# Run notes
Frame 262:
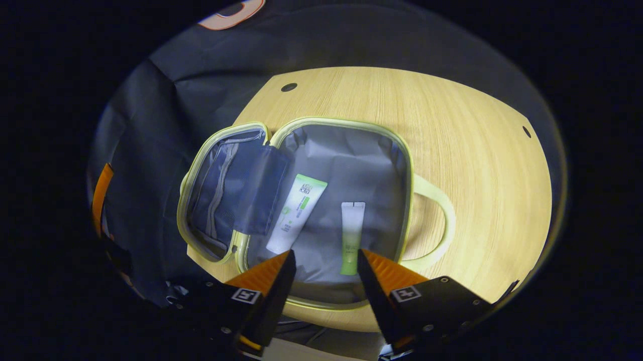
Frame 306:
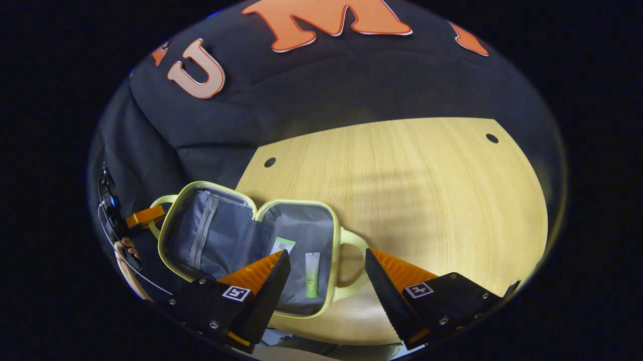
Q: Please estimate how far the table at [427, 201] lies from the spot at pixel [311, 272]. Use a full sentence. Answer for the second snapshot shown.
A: The straight-line distance between the table at [427, 201] and the spot at pixel [311, 272] is 33.0 centimetres.
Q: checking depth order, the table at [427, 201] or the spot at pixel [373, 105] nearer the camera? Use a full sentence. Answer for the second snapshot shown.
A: Weighing the table at [427, 201] against the spot at pixel [373, 105] for camera distance, the nearer is the table at [427, 201].
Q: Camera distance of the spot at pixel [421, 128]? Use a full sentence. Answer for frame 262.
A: Seen from the camera, the spot at pixel [421, 128] lies at a depth of 27.8 centimetres.
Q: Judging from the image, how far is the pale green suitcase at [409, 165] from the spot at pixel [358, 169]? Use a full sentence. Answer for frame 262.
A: As the crow flies, the pale green suitcase at [409, 165] to the spot at pixel [358, 169] is 9.8 centimetres.
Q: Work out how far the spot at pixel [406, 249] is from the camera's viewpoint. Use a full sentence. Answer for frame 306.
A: The depth of the spot at pixel [406, 249] is 28.8 centimetres.
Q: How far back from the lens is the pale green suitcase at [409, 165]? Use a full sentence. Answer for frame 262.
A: The distance between the lens and the pale green suitcase at [409, 165] is 18.7 centimetres.
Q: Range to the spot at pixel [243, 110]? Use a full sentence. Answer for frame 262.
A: The spot at pixel [243, 110] is at a depth of 45.0 centimetres.
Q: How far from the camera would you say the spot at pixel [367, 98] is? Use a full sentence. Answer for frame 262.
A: The camera is separated from the spot at pixel [367, 98] by 33.4 centimetres.
